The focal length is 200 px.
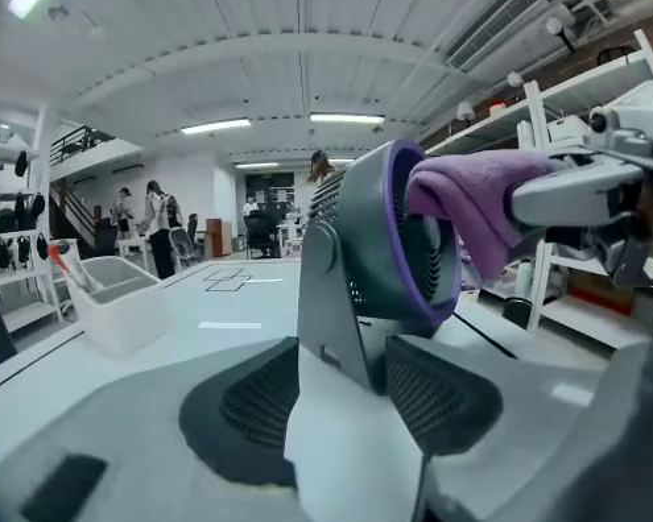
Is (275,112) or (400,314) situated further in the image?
(275,112)

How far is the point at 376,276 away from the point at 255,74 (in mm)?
3282

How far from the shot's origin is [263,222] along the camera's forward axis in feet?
13.114

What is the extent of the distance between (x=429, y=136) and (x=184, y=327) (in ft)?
15.168

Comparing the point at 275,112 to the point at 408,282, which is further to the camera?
the point at 275,112

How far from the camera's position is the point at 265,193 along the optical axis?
4836mm

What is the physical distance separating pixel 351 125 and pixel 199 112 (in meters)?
3.001

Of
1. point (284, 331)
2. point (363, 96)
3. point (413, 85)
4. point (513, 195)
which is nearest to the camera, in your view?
point (513, 195)

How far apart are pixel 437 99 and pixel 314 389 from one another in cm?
406.2

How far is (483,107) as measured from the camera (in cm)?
181.2

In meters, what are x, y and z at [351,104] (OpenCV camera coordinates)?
(0.396, -2.749, 2.881)

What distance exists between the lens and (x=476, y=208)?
106 millimetres

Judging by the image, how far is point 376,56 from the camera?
58.55 inches

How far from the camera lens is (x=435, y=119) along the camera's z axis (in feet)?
9.829

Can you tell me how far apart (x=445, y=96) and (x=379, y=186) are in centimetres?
393.0

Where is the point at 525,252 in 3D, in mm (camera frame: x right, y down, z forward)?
(154, -3, 113)

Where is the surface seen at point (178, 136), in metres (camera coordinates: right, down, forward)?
(-3.320, -2.620, 3.384)

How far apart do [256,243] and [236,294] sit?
12.414 feet

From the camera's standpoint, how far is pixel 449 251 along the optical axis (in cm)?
18.4

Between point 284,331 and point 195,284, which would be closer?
point 284,331

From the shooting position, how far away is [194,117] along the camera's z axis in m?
2.817

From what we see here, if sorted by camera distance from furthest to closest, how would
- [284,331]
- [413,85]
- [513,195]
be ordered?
[413,85]
[284,331]
[513,195]

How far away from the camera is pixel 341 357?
138 millimetres
